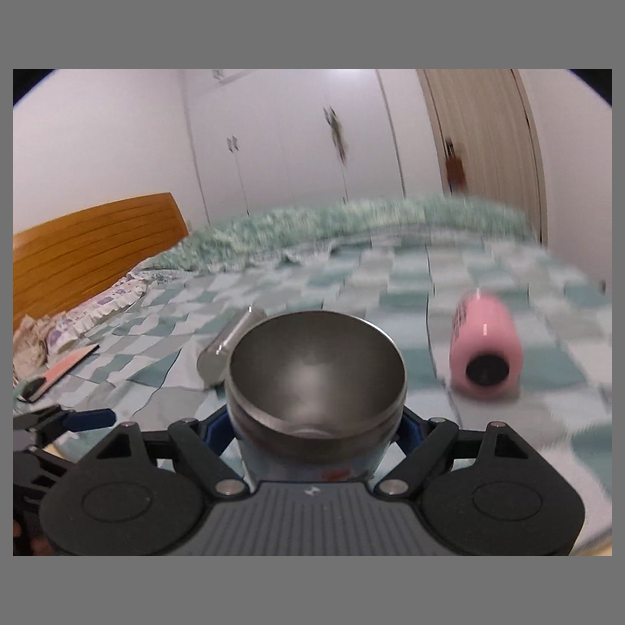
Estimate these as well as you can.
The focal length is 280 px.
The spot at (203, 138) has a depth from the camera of 186.1 cm.
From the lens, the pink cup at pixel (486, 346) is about 22.0 cm away.
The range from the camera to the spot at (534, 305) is 36.5 cm.
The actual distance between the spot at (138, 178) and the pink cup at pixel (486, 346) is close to 221.8 cm.
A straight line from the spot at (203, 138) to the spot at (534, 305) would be 266.7 cm long.
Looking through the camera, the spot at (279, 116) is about 166.0 cm away.
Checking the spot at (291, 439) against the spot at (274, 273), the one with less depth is the spot at (291, 439).
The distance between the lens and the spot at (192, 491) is 5.2 cm.
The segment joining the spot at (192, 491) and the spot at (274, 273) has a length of 81.9 cm.
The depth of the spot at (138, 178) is 146.0 cm.
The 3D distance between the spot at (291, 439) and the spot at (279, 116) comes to 239.5 cm.
